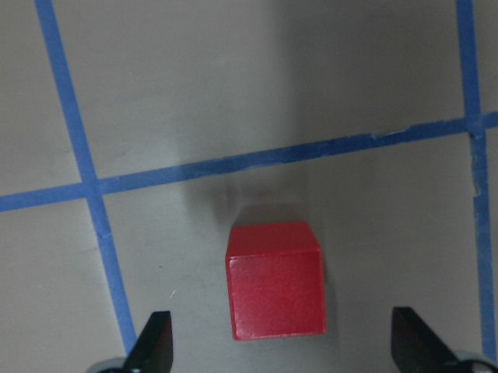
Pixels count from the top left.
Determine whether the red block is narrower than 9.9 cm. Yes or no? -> Yes
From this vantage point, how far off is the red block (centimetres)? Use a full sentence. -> The range from the camera to the red block is 16.1 cm.
